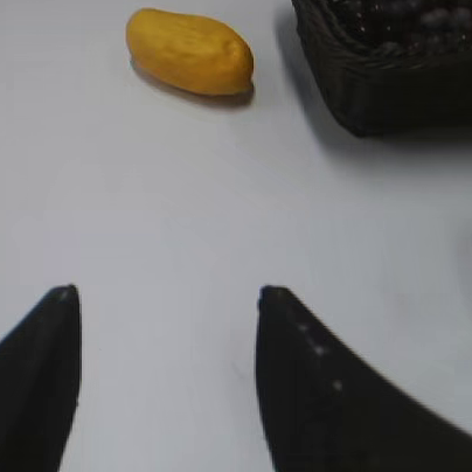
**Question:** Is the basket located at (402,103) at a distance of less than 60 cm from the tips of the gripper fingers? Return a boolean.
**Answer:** true

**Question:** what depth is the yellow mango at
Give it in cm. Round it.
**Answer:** 46 cm

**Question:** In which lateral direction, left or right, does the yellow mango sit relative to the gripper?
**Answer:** right

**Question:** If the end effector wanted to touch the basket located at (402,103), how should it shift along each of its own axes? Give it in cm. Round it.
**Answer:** right 17 cm, down 3 cm, forward 30 cm

